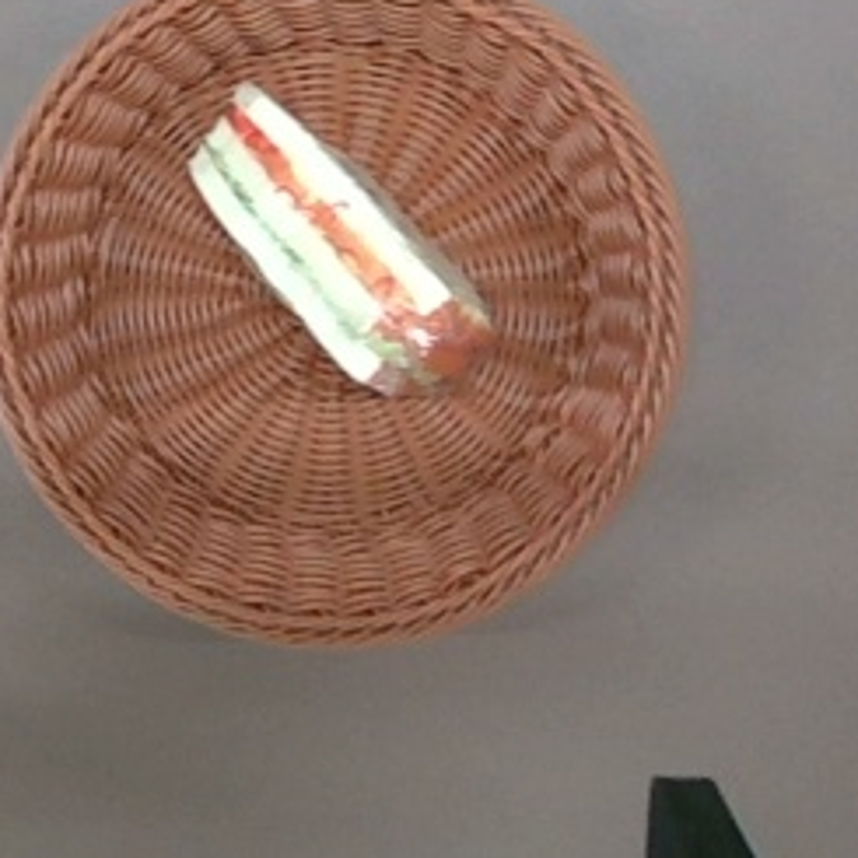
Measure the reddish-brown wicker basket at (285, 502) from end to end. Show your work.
Real span ≈ 29.3 cm
Endpoints: (85, 541), (583, 43)
Apparent span = √((583 - 85)² + (541 - 43)²) = 704 px
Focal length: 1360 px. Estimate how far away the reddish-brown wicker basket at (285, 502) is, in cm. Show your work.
Distance from the camera = focal length · real span / apparent span = 1360 · 29.3 / 704 = 56.6 cm
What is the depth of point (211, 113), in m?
0.594
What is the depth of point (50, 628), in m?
0.641
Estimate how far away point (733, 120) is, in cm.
60.6
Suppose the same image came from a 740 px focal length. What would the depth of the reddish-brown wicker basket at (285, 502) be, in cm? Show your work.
Distance from the camera = focal length · real span / apparent span = 740 · 29.3 / 704 = 30.8 cm
